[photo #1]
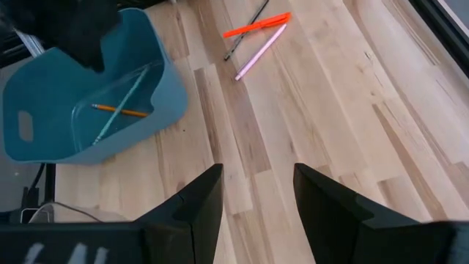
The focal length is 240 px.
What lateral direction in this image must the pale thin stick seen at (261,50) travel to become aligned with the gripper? left
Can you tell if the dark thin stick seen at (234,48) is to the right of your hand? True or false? False
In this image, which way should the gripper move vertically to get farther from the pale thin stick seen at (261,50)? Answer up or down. down
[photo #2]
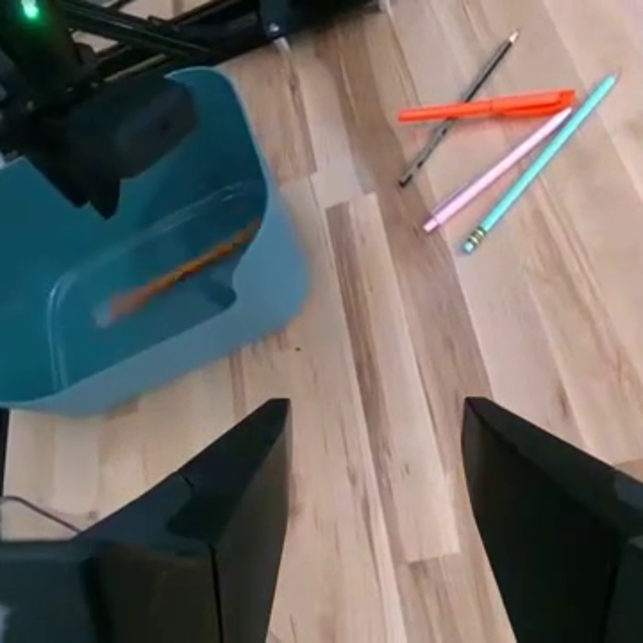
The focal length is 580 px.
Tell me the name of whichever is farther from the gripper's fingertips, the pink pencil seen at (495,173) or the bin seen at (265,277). pink pencil
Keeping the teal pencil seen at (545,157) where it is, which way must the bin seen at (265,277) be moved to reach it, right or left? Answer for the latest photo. right
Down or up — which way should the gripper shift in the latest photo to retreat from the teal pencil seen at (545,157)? down
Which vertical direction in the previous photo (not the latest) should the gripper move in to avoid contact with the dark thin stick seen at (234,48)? down
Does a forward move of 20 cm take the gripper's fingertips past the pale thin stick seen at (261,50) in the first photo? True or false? False
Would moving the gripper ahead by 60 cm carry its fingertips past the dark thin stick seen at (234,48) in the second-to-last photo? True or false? True
